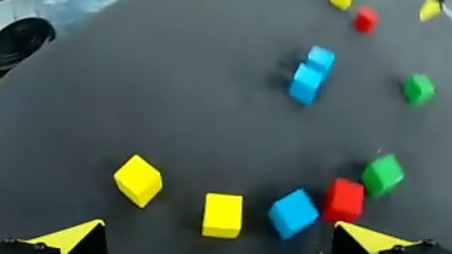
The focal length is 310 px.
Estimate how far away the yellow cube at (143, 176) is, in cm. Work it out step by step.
Actual size ~ 3.5 cm
Endpoints: (126, 194), (153, 166)
Size in pixels = sqrt((153 - 126)**2 + (194 - 166)**2) = 39 px
Distance = focal length * actual size / size in pixels = 310 * 3.5 / 39 = 27.8 cm
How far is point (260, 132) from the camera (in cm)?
33.8
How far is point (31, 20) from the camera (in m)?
1.065
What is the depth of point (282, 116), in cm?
35.4
